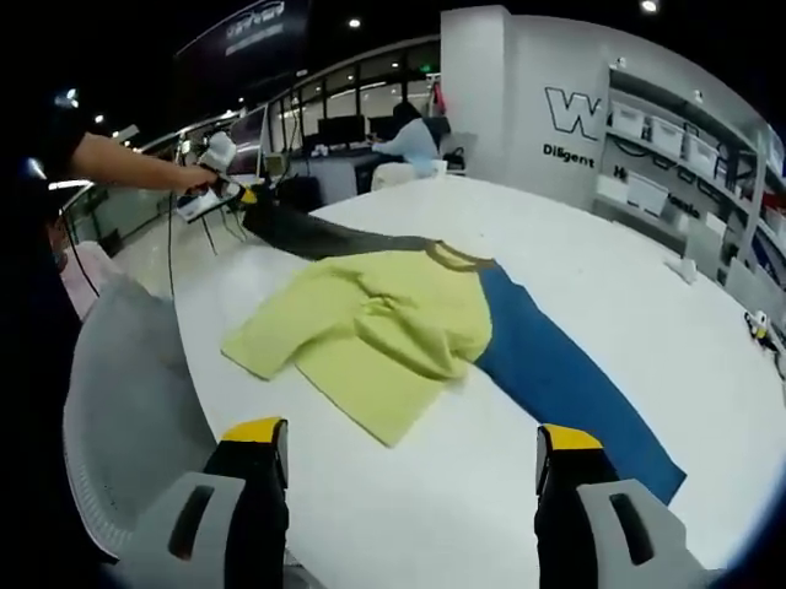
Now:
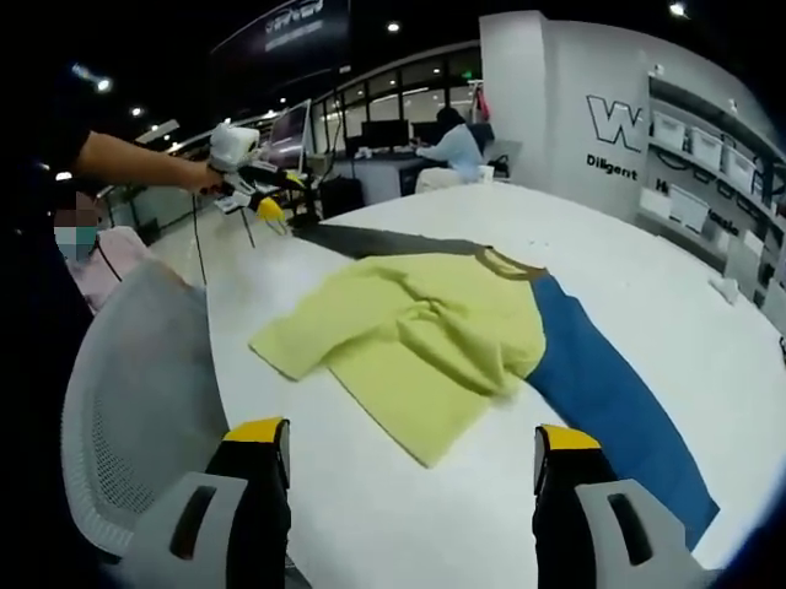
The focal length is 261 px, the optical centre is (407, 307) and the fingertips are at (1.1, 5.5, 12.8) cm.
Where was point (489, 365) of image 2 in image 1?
[438, 352]
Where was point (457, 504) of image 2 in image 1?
[421, 480]
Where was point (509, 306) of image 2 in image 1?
[457, 297]
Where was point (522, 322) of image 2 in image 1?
[470, 311]
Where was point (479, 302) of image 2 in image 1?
[429, 295]
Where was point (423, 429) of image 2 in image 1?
[384, 414]
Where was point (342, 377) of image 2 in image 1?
[308, 373]
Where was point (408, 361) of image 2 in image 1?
[366, 354]
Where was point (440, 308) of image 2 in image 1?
[392, 303]
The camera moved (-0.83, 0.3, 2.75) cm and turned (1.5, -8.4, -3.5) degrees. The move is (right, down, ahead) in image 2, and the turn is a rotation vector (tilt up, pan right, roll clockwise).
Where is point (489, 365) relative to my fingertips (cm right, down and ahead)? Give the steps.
Same point in image 1: (438, 352)
Lens distortion: too large to triangulate
Estimated depth ≈ 22.5 cm
Right of the camera ≈ 7.5 cm
Down from the camera ≈ 5.3 cm
From the fingertips = (right, down, depth) - fingertips = (7.5, 5.3, 22.5) - (1.1, 5.5, 12.8) = (6.4, -0.2, 9.7) cm
Would the fingertips close on that exact spot? no
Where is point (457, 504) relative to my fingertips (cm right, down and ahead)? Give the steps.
Same point in image 1: (421, 480)
Lens distortion: too large to triangulate
Estimated depth ≈ 15.0 cm
Right of the camera ≈ 3.7 cm
Down from the camera ≈ 14.7 cm
From the fingertips = (right, down, depth) - fingertips = (3.7, 14.7, 15.0) - (1.1, 5.5, 12.8) = (2.6, 9.2, 2.2) cm
Would the fingertips close on that exact spot? no
